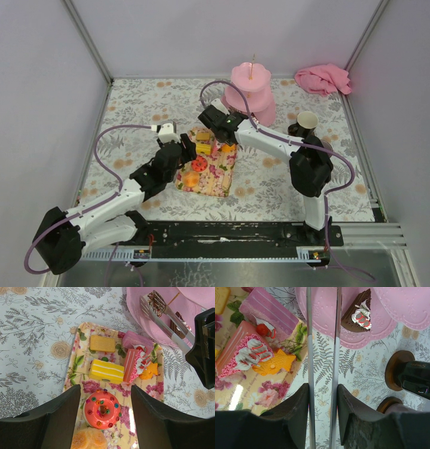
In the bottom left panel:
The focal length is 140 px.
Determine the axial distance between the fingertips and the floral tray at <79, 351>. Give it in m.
about 0.141 m
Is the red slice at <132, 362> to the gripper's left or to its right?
right
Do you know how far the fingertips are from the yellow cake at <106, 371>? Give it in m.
about 0.127 m
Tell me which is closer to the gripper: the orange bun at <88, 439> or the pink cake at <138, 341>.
the orange bun
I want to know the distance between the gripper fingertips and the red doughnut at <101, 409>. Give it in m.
about 0.118 m
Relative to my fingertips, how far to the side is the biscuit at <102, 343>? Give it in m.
left by 0.010 m
